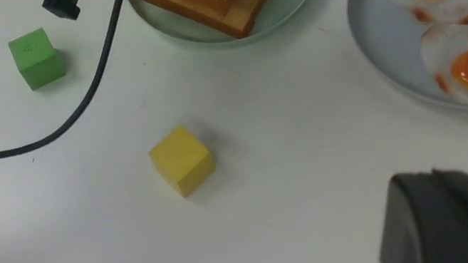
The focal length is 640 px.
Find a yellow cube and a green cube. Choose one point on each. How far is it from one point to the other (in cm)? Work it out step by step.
Yellow cube: pixel (182, 158), depth ≈ 49.3 cm
Green cube: pixel (40, 63), depth ≈ 56.7 cm
Offset in the image plane ≈ 14.4 cm
Depth offset = 56.7 - 49.3 = 7.4 cm
Distance = √(offset in the image plane² + depth offset²) = √(14.4² + 7.4²) = 16.2 cm
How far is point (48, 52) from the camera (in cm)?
57.0
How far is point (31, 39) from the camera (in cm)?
58.0
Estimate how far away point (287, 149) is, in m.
0.518
